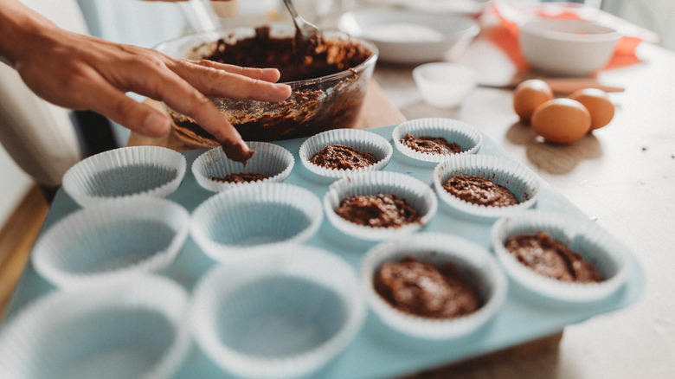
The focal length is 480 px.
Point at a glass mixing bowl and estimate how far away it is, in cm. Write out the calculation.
Pixel: (288, 112)
Endpoints: (167, 107), (364, 93)
Size in the image = sqrt((364 - 167)^2 + (107 - 93)^2) = 197 px
True size: about 18.6 cm
Distance = focal length * true size / size in the image = 480 * 18.6 / 197 = 45.3 cm
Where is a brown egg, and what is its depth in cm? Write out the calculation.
Pixel: (562, 120)
Endpoints: (532, 120), (590, 121)
Size in the image = sqrt((590 - 532)^2 + (121 - 120)^2) = 58 px
True size: about 5.9 cm
Distance = focal length * true size / size in the image = 480 * 5.9 / 58 = 48.8 cm
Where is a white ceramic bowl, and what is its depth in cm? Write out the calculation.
Pixel: (410, 34)
Endpoints: (337, 25), (472, 37)
Size in the image = sqrt((472 - 337)^2 + (37 - 25)^2) = 136 px
True size: about 20.0 cm
Distance = focal length * true size / size in the image = 480 * 20.0 / 136 = 70.6 cm
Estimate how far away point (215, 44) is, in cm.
55.1
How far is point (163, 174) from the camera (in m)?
0.41
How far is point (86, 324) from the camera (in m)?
0.29
